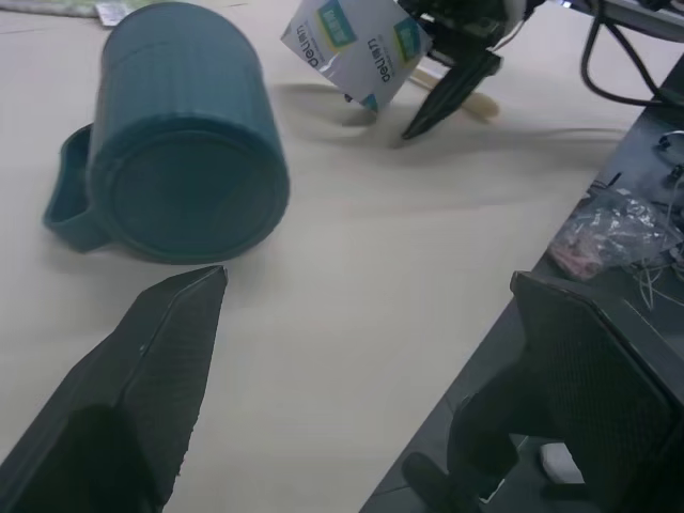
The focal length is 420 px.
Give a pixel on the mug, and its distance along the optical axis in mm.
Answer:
(176, 140), 134 mm

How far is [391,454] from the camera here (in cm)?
14.0

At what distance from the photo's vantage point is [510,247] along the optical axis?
0.732ft

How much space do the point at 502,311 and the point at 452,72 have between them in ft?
0.548

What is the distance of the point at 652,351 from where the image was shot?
0.063m

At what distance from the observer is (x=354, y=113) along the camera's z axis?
0.288m

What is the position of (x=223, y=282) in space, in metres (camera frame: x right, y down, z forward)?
(-0.028, 0.006, 0.099)

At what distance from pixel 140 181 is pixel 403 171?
0.156 metres

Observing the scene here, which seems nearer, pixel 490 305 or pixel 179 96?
pixel 179 96

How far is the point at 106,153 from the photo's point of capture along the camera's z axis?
130 mm

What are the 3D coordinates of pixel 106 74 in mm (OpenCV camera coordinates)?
(-91, -71, 161)

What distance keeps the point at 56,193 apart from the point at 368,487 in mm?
167

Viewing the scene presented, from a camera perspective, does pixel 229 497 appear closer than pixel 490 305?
Yes

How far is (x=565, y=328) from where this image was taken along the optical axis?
7.9 cm

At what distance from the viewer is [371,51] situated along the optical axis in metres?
0.260

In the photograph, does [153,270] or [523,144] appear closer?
[153,270]

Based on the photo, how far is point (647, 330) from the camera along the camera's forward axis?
67 millimetres

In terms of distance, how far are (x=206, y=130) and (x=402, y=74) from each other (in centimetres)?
17.8
